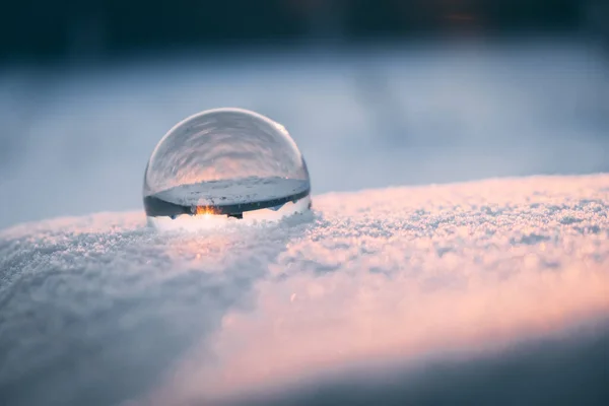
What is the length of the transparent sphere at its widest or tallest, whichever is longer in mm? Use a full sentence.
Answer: Taking its longest dimension, the transparent sphere measures about 76 mm.
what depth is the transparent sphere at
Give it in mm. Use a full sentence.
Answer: The transparent sphere sits 401 mm from the camera.
